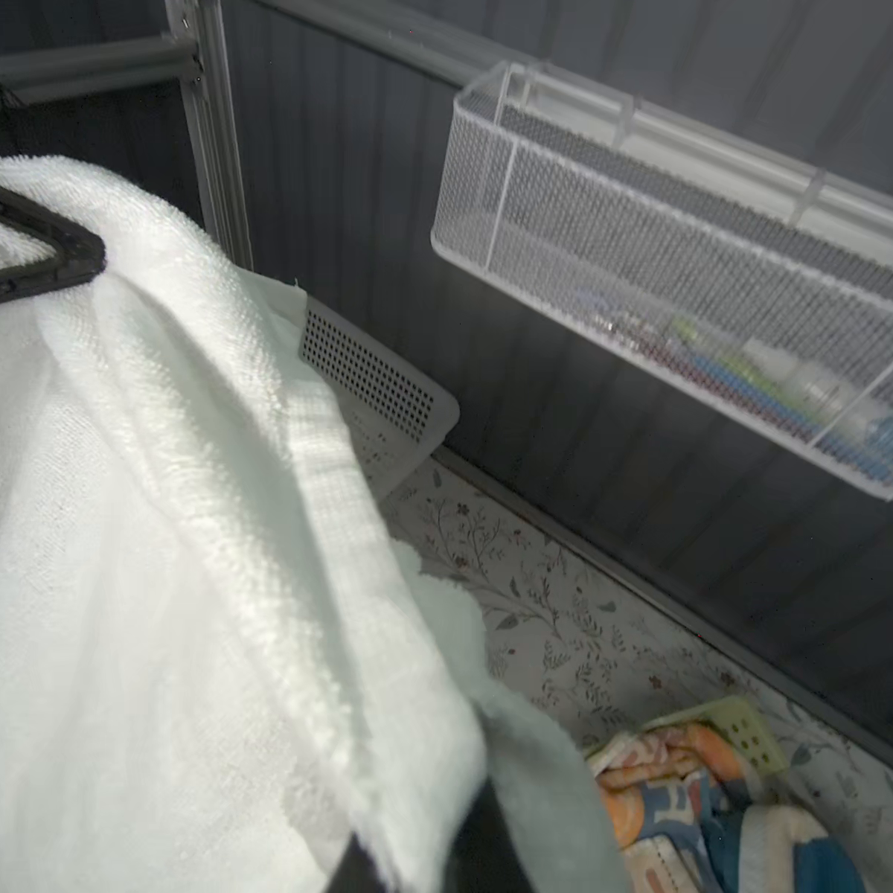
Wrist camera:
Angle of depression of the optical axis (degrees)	49
